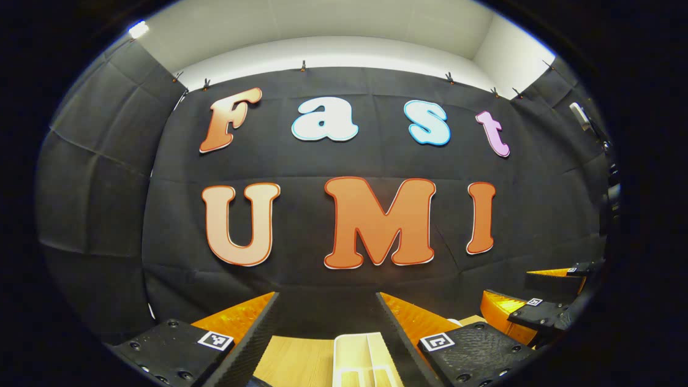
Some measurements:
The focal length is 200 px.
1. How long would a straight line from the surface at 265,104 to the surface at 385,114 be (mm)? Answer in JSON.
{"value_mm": 486}
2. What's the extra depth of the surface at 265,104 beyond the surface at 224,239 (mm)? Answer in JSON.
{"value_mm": 114}
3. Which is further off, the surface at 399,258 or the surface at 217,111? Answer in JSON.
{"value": "surface at 217,111"}
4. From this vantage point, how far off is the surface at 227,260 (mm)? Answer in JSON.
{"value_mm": 566}
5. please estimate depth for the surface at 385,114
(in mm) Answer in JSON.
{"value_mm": 683}
